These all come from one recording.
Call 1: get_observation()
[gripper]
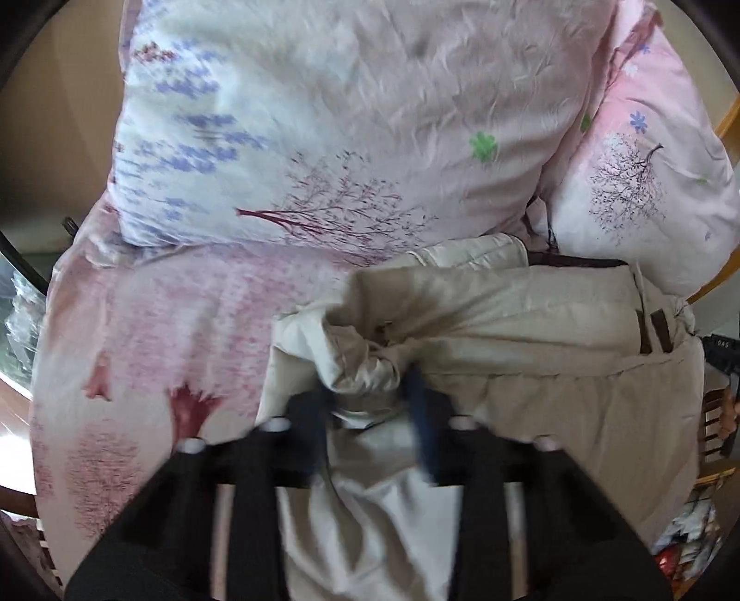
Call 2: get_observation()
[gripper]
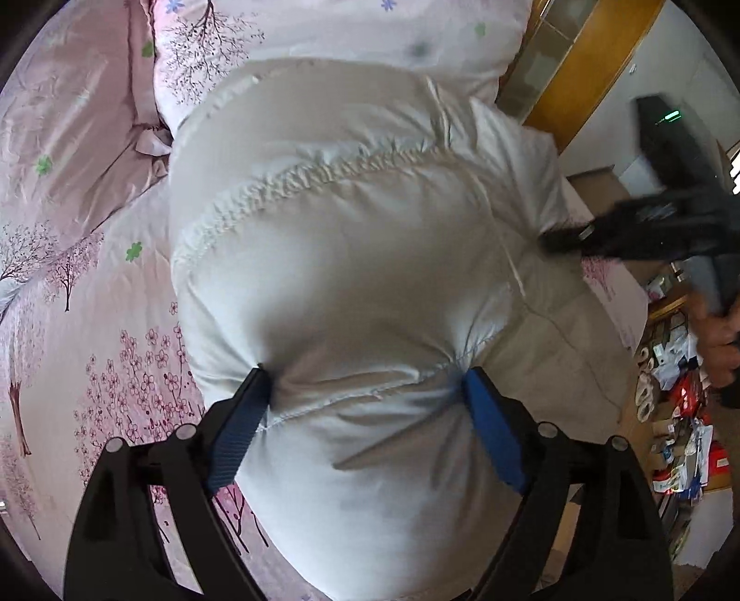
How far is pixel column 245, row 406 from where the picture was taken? 8.4 cm
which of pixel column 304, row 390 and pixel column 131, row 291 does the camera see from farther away pixel column 131, row 291
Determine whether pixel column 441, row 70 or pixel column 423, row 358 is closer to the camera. pixel column 423, row 358
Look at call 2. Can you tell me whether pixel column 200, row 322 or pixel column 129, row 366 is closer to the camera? pixel column 200, row 322
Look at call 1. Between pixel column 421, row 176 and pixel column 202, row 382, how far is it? 20.5 cm
